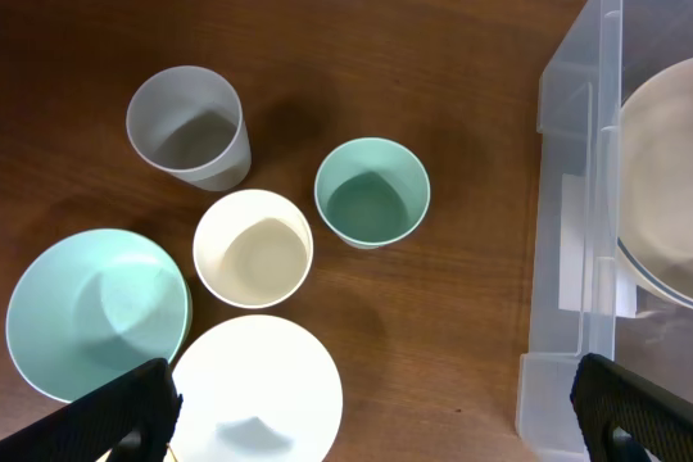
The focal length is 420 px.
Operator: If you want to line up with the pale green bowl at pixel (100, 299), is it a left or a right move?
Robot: Left for the pale green bowl at pixel (100, 299).
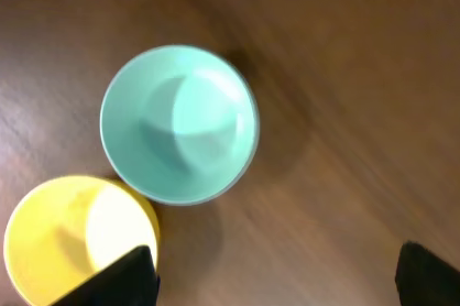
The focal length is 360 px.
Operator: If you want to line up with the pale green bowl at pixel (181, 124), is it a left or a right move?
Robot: Left for the pale green bowl at pixel (181, 124).
